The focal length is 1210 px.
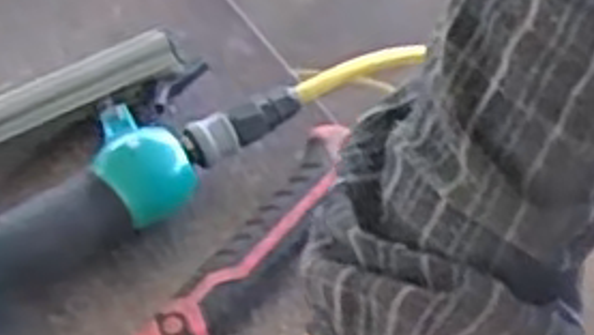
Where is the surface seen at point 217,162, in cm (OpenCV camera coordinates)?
(-4.3, -0.3, 65.4)

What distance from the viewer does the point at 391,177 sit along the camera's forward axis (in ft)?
1.447

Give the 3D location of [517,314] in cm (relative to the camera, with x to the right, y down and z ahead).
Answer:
(7.5, 5.0, 41.1)

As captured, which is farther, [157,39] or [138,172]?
[157,39]

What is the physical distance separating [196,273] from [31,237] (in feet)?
0.277

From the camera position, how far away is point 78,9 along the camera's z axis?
2.489 ft

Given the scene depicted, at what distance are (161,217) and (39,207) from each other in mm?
63

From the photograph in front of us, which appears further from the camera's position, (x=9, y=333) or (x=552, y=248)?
(x=9, y=333)

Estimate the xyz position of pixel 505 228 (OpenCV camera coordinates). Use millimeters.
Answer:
(71, 21, 411)

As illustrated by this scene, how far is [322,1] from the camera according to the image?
67.28 inches

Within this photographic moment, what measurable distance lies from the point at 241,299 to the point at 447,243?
19.2cm

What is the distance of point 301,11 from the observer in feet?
5.540

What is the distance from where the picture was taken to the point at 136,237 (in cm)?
62.5

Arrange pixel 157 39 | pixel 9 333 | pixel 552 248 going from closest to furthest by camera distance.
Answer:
pixel 552 248 < pixel 9 333 < pixel 157 39

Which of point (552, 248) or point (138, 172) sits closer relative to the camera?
point (552, 248)

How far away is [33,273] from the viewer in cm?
60.7

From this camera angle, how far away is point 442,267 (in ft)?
1.372

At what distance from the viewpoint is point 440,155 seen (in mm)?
425

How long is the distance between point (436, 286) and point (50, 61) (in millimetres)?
390

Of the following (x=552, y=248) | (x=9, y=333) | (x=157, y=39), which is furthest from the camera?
(x=157, y=39)

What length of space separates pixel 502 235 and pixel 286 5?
4.387 ft

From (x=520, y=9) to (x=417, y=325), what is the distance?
0.365 feet

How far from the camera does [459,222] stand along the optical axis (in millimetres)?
420
